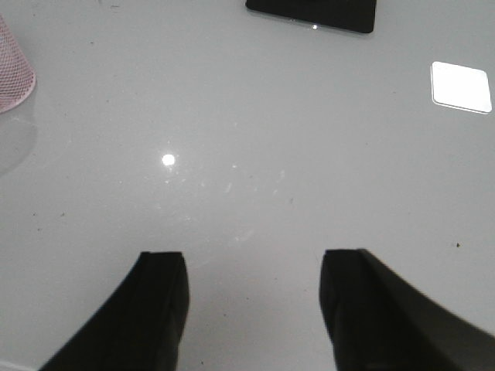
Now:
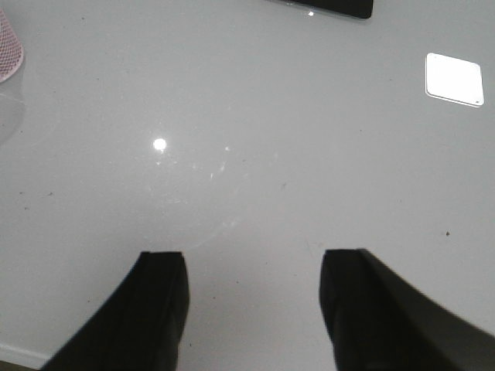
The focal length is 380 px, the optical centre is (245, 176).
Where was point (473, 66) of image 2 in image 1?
[480, 73]
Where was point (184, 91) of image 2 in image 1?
[191, 109]
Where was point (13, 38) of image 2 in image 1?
[25, 64]
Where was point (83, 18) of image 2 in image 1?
[92, 43]
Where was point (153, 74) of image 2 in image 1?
[160, 94]
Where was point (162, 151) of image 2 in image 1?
[170, 169]
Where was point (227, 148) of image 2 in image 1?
[234, 164]
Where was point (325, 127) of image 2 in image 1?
[331, 139]
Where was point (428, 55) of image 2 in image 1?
[434, 64]
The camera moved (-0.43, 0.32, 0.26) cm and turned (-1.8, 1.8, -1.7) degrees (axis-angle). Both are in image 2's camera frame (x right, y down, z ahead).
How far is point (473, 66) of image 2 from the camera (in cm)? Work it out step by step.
In image 1: (480, 73)
Lens distortion: small
With the camera's turn undone = (480, 73) rotated by (1.8, -1.8, 1.7) degrees = (469, 69)
Parallax in x = 469 - 473 = -4 px, too small to triangulate
Depth by eye ≈ 45.2 cm
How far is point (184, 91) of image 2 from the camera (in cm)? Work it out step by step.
In image 1: (191, 109)
Lens distortion: small
With the camera's turn undone = (191, 109) rotated by (1.8, -1.8, 1.7) degrees = (181, 94)
Parallax in x = 181 - 184 = -3 px, too small to triangulate
Depth by eye ≈ 39.0 cm
